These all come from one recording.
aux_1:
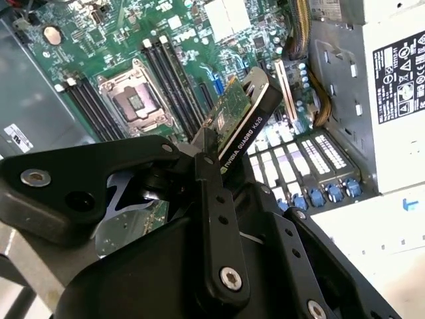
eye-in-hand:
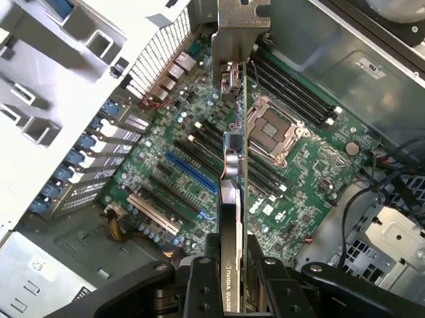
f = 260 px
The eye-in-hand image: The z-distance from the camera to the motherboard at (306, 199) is 15.1 inches.
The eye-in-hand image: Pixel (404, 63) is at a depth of 9.2 inches.
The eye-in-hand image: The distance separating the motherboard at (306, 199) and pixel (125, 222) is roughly 10.4 inches.
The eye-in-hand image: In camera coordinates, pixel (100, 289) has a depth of 3.6 inches.
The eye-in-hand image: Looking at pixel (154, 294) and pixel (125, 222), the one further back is pixel (125, 222).
